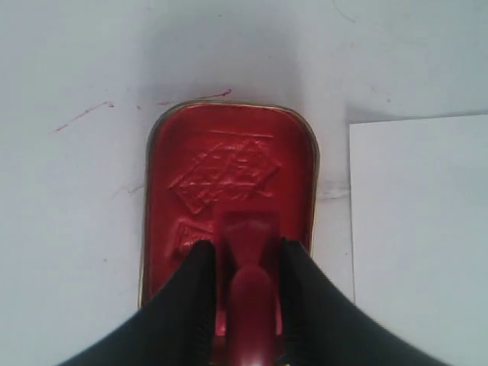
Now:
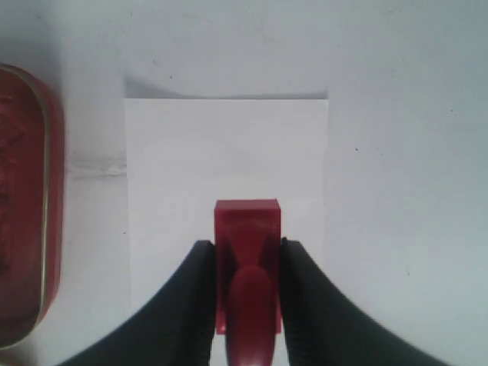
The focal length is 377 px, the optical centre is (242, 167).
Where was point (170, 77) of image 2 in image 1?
[388, 100]
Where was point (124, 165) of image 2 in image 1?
[346, 188]
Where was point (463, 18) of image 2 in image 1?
out of view
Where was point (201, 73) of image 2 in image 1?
[418, 94]
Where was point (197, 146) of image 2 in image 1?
[415, 165]
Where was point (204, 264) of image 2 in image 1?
on the gripper
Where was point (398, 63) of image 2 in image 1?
out of view
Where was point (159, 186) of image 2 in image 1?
[379, 206]
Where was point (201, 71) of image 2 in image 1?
[418, 92]
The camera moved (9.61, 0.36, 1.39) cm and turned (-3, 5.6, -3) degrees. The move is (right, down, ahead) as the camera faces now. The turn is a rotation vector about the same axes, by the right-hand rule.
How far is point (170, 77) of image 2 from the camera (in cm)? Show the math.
Same point in image 1: (388, 100)
Lens distortion: small
Without the rotation = (388, 100) rotated by (3, -5.6, 3) degrees = (352, 89)
Disparity in x = 352 − 170 = 182 px
Pixels from centre = 352 − 242 = 110 px
Depth = (focal length × move right − pixels from centre × move ahead) / disparity = (377 × 9.61 − 110 × 1.39) / 182 = (3622.97 − 152.9) / 182 = 3470.07 / 182 = 19.1 cm
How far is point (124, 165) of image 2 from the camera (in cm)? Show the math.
Same point in image 1: (346, 188)
Lens distortion: small
Without the rotation = (346, 188) rotated by (3, -5.6, 3) degrees = (306, 172)
Disparity in x = 306 − 124 = 182 px
Pixels from centre = 306 − 242 = 64 px
Depth = (focal length × move right − pixels from centre × move ahead) / disparity = (377 × 9.61 − 64 × 1.39) / 182 = (3622.97 − 88.96) / 182 = 3534.01 / 182 = 19.4 cm
